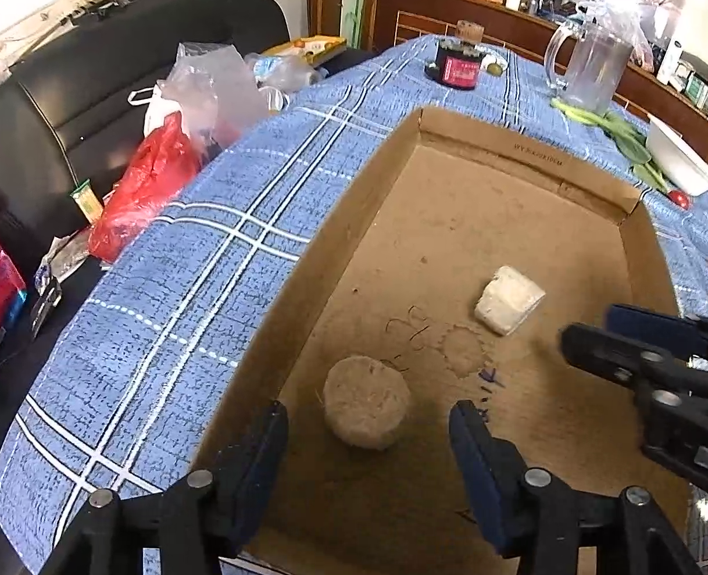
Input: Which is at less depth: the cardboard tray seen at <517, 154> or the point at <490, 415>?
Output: point at <490, 415>
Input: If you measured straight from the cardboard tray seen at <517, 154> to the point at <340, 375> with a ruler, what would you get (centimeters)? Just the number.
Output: 23.3
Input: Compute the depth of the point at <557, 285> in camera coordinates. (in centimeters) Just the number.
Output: 19.8
